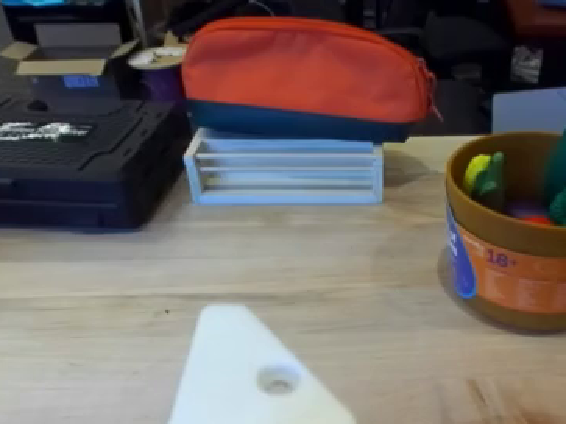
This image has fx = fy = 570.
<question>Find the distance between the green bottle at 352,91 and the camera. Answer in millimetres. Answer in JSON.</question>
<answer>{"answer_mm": null}</answer>
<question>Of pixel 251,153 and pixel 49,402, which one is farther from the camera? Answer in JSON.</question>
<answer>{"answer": "pixel 251,153"}</answer>
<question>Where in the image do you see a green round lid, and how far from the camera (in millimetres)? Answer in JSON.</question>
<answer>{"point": null, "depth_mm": null}</answer>
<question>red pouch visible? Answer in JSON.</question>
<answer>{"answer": true}</answer>
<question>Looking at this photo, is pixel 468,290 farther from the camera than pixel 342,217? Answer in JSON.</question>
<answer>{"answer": false}</answer>
